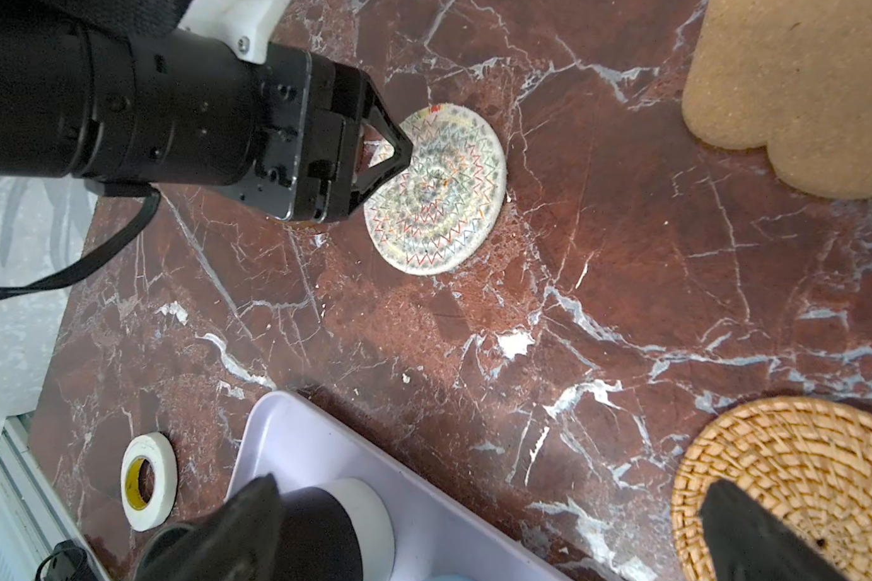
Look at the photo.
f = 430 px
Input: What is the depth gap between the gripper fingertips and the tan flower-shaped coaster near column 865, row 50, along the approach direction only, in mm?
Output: Roughly 134 mm.
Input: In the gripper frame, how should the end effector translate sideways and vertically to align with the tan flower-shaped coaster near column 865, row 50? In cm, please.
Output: Right by 16.4 cm, up by 7.8 cm.
